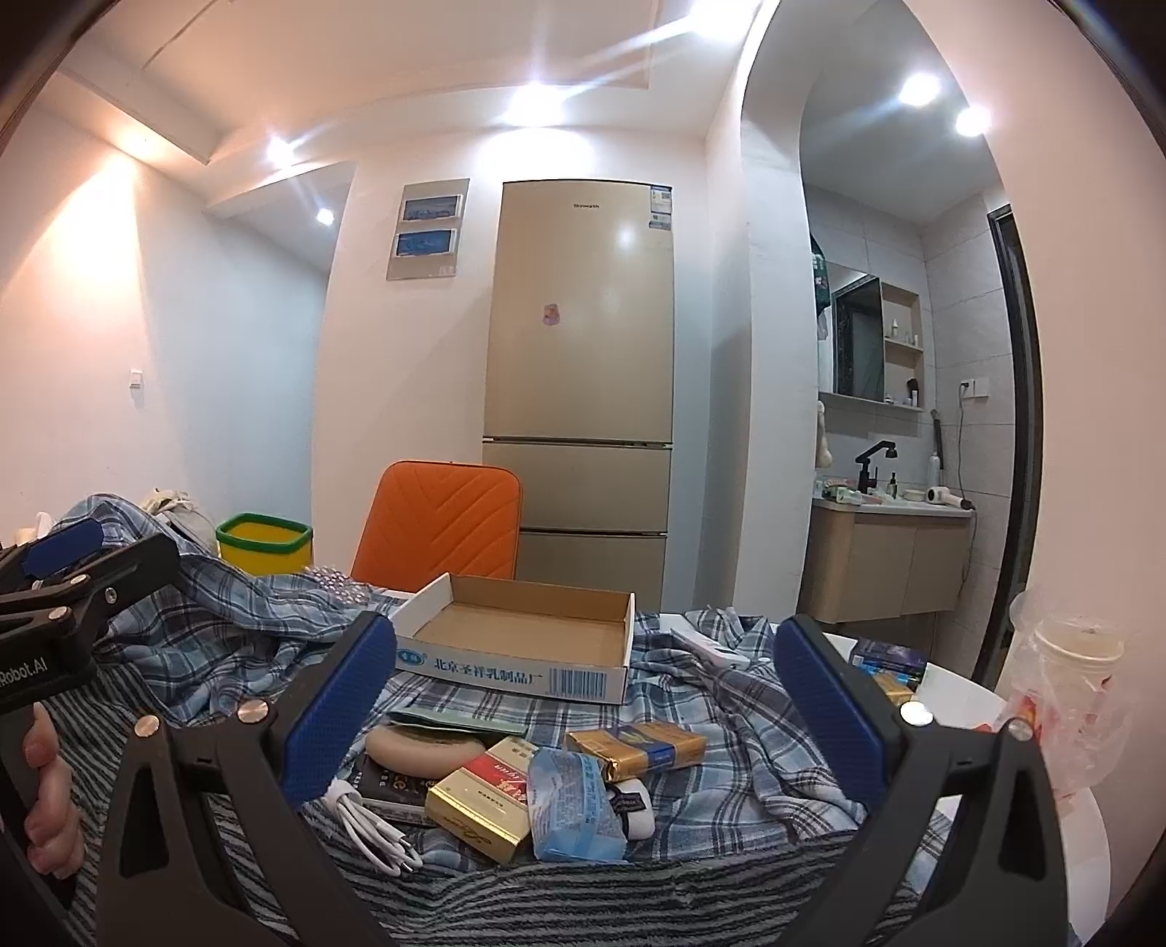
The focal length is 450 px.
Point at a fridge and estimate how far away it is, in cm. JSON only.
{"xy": [581, 310], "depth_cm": 118.8}
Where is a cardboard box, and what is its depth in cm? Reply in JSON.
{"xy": [479, 803], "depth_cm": 18.9}
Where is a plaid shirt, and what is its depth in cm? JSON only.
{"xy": [224, 636], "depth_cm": 32.2}
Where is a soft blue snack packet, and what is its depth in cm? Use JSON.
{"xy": [573, 820], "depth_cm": 16.7}
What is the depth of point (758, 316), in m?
1.259
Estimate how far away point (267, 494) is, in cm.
285.1
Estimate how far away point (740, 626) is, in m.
0.509
